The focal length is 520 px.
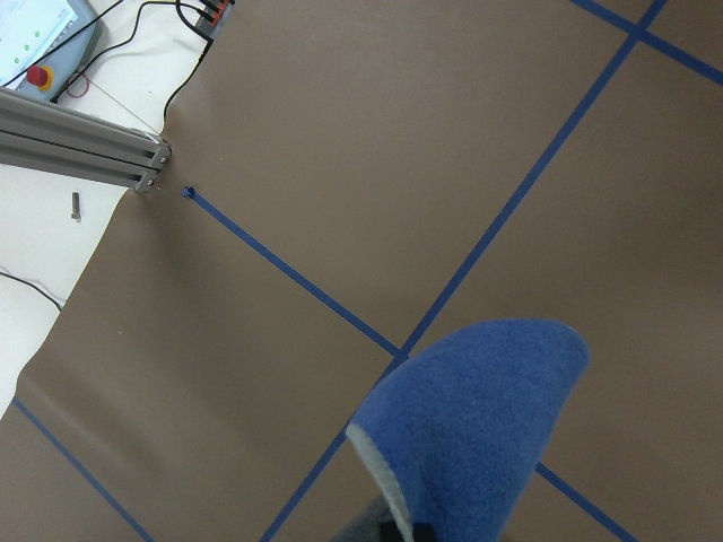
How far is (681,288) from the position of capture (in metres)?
0.484

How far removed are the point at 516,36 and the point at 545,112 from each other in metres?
0.083

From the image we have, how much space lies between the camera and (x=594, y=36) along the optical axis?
1.652 ft

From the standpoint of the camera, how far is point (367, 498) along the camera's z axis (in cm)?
57.8

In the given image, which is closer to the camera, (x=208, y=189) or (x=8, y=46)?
(x=208, y=189)

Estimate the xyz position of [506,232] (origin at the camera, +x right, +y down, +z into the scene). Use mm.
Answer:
(146, -38, 531)

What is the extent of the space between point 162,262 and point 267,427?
0.243 meters

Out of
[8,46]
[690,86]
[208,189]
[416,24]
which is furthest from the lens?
[8,46]

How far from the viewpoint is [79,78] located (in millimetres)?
817

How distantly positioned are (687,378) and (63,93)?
92.9 centimetres

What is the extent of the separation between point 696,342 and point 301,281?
1.313 feet

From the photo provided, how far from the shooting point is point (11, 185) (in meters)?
0.869

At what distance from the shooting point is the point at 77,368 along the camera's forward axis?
698 millimetres

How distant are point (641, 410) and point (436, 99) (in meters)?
0.368

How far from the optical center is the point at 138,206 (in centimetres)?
66.3

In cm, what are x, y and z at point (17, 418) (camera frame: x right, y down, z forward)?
(-48.6, 21.0, 73.2)

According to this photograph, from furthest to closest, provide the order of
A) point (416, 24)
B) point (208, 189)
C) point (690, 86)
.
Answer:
point (208, 189), point (416, 24), point (690, 86)

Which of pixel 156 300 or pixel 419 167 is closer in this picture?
pixel 419 167

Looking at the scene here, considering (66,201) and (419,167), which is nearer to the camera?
(419,167)

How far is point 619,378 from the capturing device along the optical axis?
0.501 meters

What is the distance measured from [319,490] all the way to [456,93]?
0.463m

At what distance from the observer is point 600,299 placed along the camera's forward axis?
0.505 m

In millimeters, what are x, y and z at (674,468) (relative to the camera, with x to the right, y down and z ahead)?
(292, 186, 487)
